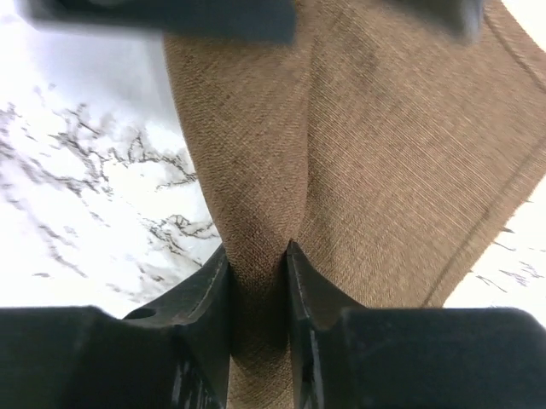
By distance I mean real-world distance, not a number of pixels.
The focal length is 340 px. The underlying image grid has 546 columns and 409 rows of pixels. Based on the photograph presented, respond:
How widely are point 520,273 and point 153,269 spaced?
0.619 ft

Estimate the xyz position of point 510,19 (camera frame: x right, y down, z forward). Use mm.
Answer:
(104, -83, 147)

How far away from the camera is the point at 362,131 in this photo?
0.487ft

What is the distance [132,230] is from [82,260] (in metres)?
0.03

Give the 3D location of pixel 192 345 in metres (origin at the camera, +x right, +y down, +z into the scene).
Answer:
(-0.015, 0.026, 0.062)

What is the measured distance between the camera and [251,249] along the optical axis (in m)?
0.12

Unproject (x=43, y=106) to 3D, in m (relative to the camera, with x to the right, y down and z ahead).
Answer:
(-0.093, -0.040, 0.133)

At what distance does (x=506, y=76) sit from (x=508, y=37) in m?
0.02

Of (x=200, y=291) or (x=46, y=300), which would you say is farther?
(x=46, y=300)

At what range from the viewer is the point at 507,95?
0.15 meters

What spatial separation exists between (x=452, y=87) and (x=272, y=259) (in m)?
0.11

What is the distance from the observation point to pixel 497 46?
0.15 m

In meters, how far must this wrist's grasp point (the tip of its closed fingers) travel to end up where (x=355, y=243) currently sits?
0.04

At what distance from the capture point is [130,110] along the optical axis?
0.14 metres

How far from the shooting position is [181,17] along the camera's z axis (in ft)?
0.30

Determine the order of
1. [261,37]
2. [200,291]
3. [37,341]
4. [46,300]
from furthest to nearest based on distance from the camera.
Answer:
1. [46,300]
2. [261,37]
3. [200,291]
4. [37,341]

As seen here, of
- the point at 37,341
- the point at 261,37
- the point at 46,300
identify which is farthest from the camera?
the point at 46,300

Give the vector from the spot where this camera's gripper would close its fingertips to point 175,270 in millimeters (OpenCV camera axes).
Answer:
(-40, 10, 5)

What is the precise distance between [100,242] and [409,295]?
149 millimetres

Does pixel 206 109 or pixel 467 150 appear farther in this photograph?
pixel 467 150

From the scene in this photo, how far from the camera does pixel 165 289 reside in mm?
156

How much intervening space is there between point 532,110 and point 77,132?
20.6 cm

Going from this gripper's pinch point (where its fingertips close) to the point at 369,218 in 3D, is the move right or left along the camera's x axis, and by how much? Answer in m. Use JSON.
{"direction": "right", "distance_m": 0.050}

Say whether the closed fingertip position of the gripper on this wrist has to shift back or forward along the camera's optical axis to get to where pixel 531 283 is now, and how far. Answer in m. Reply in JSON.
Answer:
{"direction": "forward", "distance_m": 0.030}

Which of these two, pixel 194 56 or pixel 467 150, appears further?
pixel 467 150

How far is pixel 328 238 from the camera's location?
0.15m

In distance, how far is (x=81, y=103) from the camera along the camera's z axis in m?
0.14
